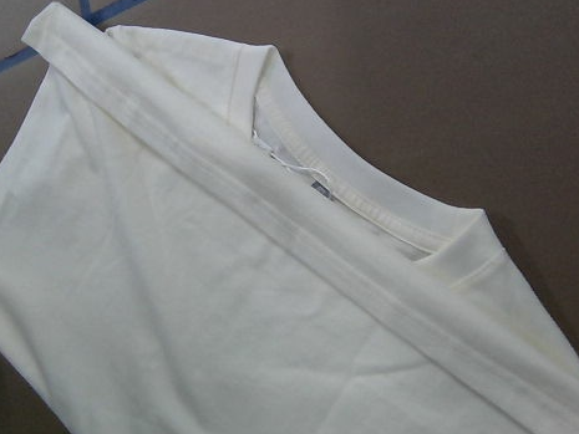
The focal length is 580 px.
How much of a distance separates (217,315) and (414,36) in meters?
0.213

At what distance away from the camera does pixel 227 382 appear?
0.378 metres

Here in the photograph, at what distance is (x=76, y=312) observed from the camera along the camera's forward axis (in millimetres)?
481

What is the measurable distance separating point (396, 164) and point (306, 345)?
12.2 centimetres

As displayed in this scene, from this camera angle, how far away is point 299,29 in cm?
34.8

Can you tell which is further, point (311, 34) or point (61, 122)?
point (61, 122)

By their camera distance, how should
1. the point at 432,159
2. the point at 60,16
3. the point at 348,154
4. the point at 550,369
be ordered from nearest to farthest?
the point at 550,369 → the point at 432,159 → the point at 348,154 → the point at 60,16

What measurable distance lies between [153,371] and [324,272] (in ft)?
0.557

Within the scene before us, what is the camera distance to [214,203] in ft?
1.236

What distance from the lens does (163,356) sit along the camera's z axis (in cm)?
42.3

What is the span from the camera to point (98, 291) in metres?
0.469

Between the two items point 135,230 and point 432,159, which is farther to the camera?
point 135,230

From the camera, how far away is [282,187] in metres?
0.348

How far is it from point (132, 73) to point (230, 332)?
7.47 inches

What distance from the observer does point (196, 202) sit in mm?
384

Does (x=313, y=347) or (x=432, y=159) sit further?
(x=313, y=347)

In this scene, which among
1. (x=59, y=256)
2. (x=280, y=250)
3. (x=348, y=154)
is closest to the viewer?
(x=348, y=154)

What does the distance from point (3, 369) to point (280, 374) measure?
28.2 cm

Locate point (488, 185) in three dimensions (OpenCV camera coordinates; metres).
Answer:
(0.104, -0.016, 0.300)

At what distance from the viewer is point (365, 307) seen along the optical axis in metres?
0.331

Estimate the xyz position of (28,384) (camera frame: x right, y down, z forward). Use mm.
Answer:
(-218, 140, 485)

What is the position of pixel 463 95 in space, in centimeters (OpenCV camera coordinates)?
(9.2, -6.5, 30.4)

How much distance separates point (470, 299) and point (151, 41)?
0.883 ft
